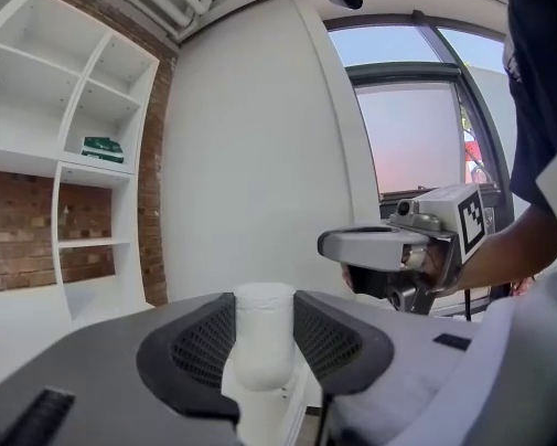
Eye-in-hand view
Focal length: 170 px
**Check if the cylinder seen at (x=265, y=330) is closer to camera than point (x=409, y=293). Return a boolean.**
True

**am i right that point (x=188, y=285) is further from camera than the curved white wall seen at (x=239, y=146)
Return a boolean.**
True

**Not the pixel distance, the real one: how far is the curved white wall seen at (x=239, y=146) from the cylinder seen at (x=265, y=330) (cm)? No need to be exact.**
81 cm or so.

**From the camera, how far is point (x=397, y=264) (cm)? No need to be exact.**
Looks like 13 cm.

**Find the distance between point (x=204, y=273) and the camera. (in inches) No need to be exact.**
Around 33 in.

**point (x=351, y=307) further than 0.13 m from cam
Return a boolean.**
False

